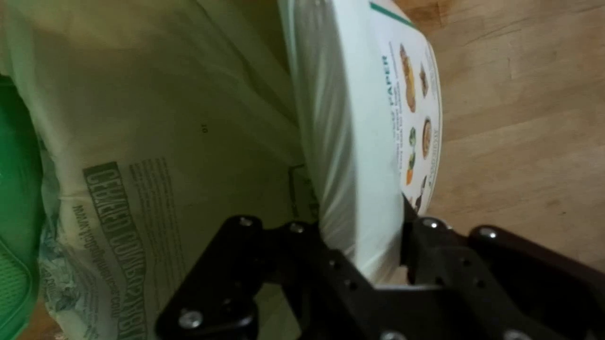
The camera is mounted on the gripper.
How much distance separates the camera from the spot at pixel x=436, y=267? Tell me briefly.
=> Roughly 97 millimetres from the viewpoint.
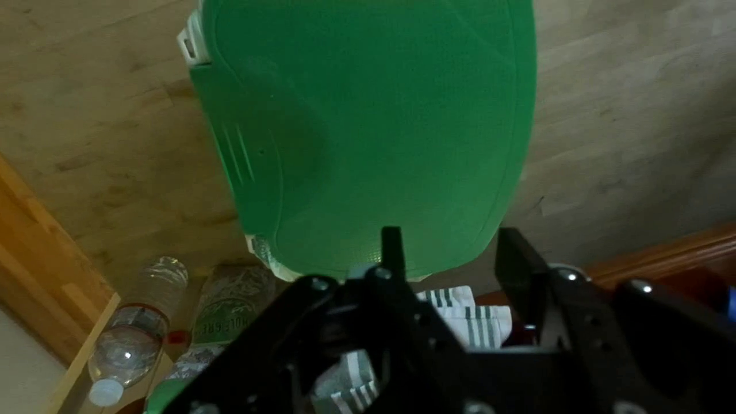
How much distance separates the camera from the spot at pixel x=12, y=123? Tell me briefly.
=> Roughly 456 millimetres from the viewpoint.
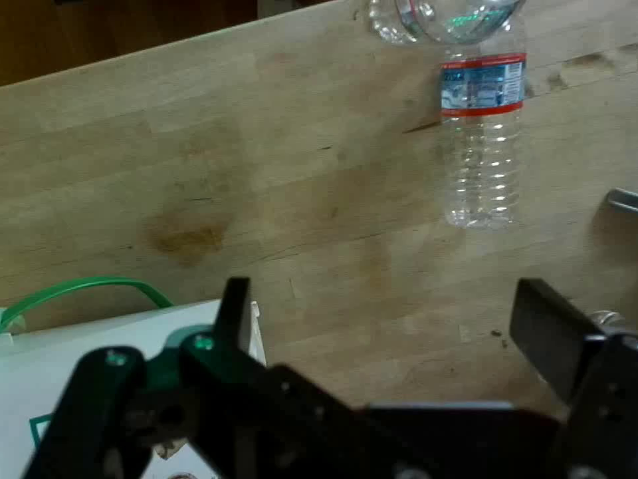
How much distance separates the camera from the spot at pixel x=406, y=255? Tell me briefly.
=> Roughly 476 millimetres from the viewpoint.
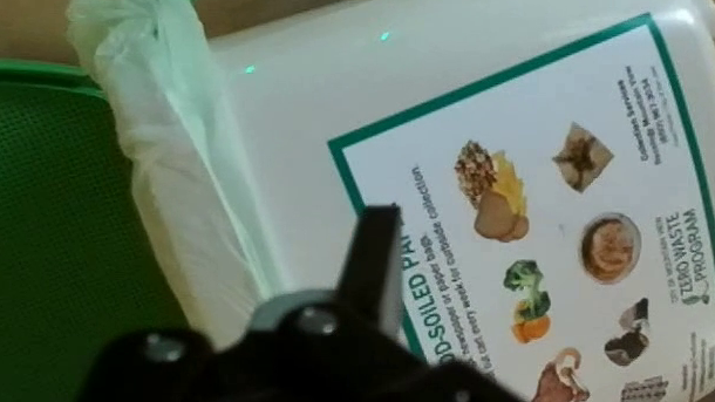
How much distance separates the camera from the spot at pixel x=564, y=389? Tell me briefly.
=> Roughly 329 millimetres from the viewpoint.
